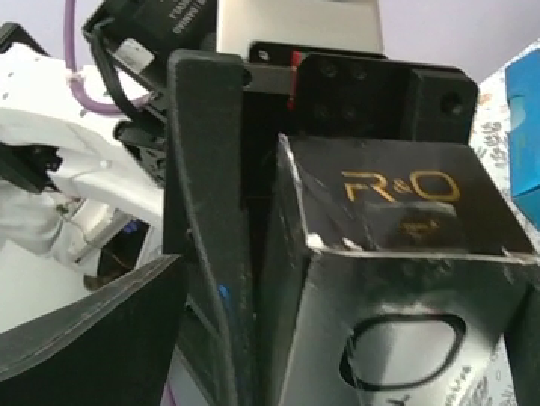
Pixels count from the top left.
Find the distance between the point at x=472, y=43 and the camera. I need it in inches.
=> 28.1 in
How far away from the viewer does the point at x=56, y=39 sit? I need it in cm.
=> 77.4 cm
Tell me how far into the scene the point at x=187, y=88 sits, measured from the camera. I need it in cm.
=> 17.6 cm
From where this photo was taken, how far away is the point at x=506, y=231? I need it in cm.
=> 11.3 cm
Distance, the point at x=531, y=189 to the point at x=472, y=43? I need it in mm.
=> 330 mm
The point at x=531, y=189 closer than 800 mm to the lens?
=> yes
